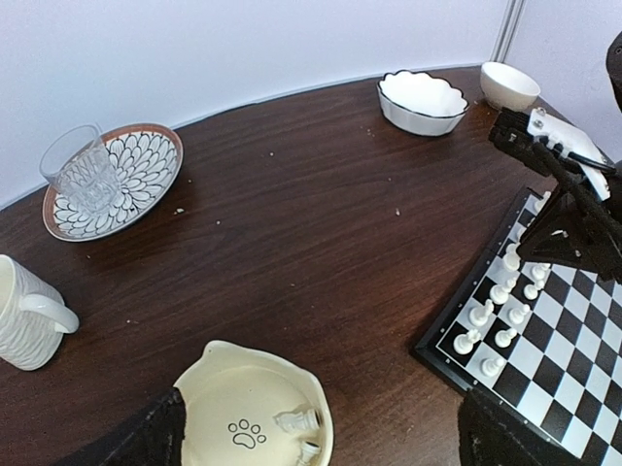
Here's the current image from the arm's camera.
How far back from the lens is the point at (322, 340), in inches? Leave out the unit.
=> 11.0
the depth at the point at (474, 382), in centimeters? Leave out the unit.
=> 23.8
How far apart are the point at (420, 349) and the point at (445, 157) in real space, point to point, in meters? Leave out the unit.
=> 0.277
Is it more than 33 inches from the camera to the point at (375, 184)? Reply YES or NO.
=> NO
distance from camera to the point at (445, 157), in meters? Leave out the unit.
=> 0.419
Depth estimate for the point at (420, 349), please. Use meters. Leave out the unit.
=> 0.258
